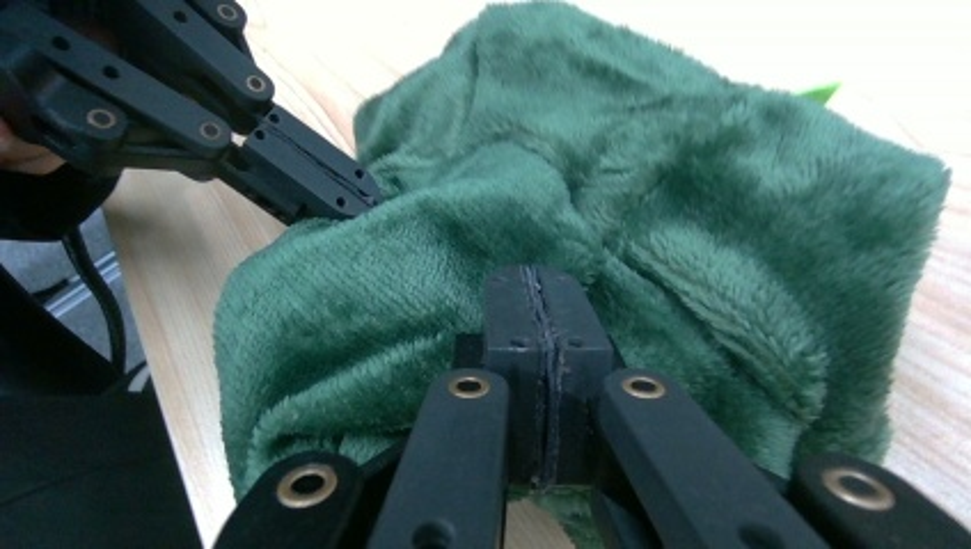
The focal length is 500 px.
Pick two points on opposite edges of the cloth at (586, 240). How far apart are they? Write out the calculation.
Actual span ≈ 13.3 cm
Endpoints: (257, 254), (935, 226)
Apparent span = √((935 - 257)² + (254 - 226)²) = 679 px
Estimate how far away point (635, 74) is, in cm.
13.3
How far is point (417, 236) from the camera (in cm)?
9.5
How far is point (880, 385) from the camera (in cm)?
10.3
